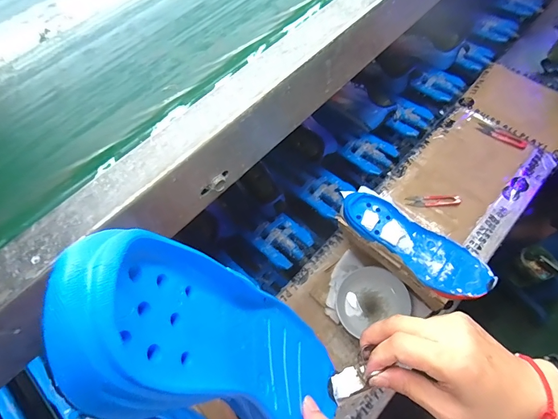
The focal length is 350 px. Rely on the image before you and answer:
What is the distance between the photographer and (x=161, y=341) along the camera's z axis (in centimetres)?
16.5

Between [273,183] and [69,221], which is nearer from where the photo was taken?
[69,221]

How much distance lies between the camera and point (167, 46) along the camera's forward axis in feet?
1.175

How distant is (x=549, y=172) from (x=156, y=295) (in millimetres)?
767

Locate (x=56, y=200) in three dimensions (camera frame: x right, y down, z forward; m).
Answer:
(-0.168, -0.006, 0.281)

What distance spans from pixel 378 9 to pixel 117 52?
0.273 metres

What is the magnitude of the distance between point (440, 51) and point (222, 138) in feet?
2.550

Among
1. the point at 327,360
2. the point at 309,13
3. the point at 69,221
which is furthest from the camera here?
the point at 309,13

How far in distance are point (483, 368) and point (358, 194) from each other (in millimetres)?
386

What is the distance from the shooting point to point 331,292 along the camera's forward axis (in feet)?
1.879

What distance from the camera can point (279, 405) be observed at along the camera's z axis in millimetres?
237

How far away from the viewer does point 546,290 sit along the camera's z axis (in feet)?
3.560

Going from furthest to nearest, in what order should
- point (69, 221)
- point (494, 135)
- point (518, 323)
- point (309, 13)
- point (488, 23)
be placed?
point (518, 323) → point (488, 23) → point (494, 135) → point (309, 13) → point (69, 221)

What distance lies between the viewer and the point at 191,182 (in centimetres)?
31.4

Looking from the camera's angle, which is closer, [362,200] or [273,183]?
[362,200]

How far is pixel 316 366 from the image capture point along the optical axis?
29.4 centimetres

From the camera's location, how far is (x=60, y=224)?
0.269m

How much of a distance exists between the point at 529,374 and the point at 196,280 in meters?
0.246

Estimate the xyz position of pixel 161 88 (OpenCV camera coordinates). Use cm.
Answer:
(-10.5, -11.0, 32.8)

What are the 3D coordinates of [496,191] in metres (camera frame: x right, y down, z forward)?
(0.426, -0.036, 0.645)

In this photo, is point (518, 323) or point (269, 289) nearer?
point (269, 289)

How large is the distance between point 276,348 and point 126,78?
0.279 metres

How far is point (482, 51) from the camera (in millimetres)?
872
